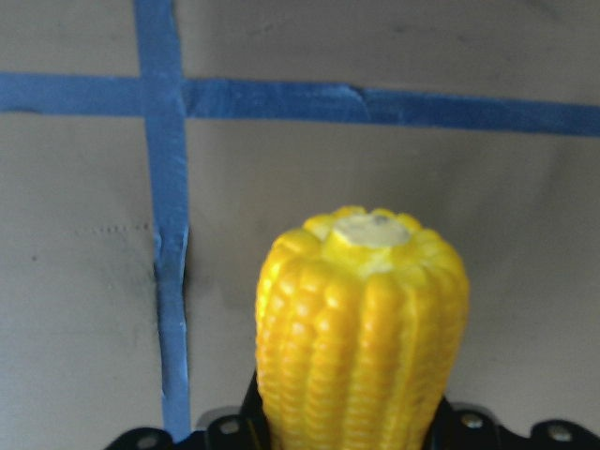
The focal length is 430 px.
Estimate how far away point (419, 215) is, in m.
0.143
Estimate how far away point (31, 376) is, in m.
0.149
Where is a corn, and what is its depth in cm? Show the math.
Pixel: (363, 291)
Edge pixels: (257, 328), (463, 328)
Apparent span = 463 − 257 = 206 px
Physical span ≈ 4.4 cm
Distance from the camera = focal length × physical span / apparent span = 430 × 4.4 / 206 = 9.2 cm
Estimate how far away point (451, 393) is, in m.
0.193
